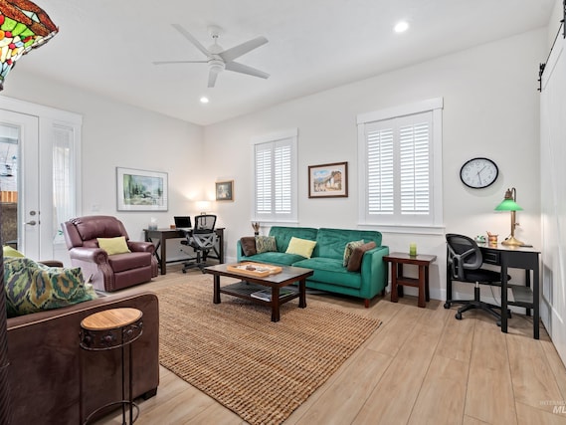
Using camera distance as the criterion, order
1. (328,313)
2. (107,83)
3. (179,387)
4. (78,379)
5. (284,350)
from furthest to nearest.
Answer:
(107,83)
(328,313)
(284,350)
(179,387)
(78,379)

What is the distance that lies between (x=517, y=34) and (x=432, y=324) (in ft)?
10.9

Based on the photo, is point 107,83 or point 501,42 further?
point 107,83

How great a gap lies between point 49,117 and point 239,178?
3.25 metres

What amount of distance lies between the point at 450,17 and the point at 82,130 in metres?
5.27

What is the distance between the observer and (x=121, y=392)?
1.60 m

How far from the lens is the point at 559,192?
245 centimetres

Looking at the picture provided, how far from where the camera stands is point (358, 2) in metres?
2.72

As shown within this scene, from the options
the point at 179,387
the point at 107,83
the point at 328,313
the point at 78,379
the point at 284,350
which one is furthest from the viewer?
the point at 107,83

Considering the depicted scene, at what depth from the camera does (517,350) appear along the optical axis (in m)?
2.47

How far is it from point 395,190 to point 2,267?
4091mm

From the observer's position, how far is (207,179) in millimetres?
6593

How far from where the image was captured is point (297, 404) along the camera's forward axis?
1.76 meters

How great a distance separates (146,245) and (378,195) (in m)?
3.72

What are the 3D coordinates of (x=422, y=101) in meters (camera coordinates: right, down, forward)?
(1.83, -1.47, 3.92)

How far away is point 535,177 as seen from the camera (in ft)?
10.8

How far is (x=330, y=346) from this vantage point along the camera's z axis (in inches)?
98.1

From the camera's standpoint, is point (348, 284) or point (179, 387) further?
point (348, 284)

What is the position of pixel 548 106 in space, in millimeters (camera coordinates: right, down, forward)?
(2458, -979, 2809)

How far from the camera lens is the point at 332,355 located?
234 cm

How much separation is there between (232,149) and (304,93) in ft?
6.62

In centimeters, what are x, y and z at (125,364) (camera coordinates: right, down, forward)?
(-90, 87, 163)

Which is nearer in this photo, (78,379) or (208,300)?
(78,379)
